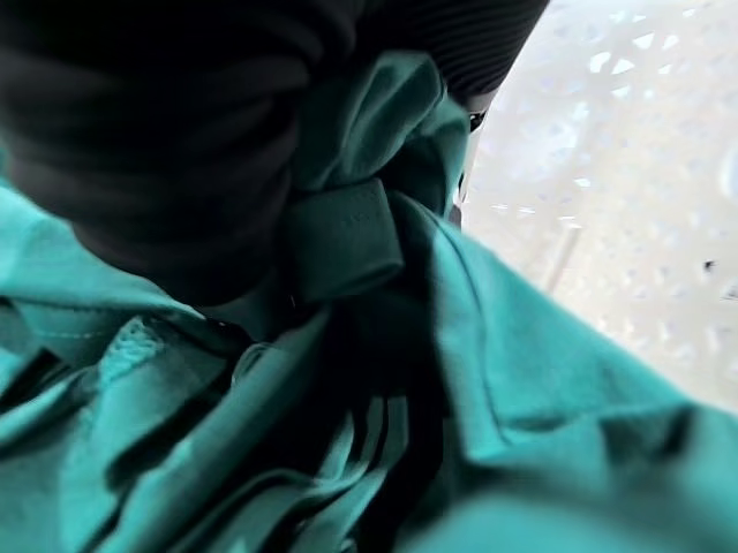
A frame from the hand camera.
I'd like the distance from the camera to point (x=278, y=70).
approx. 0.060 m
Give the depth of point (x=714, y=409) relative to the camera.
approx. 0.069 m
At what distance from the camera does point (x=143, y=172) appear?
approx. 0.050 m
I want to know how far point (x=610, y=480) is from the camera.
approx. 0.072 m
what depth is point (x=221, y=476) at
approx. 0.062 m
